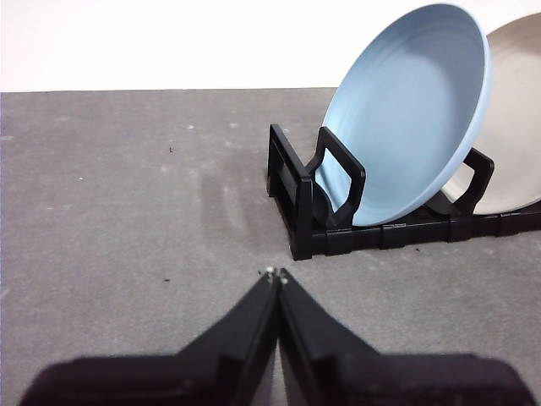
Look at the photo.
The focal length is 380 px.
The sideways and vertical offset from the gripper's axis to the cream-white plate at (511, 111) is twenty-three centimetres right and two centimetres up.
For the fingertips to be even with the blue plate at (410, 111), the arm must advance twenty-four centimetres.
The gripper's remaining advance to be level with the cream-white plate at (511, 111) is twenty-seven centimetres.
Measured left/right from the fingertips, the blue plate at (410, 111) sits twelve centimetres right.
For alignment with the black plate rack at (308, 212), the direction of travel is right.
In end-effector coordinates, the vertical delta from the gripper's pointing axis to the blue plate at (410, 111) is three centimetres up.
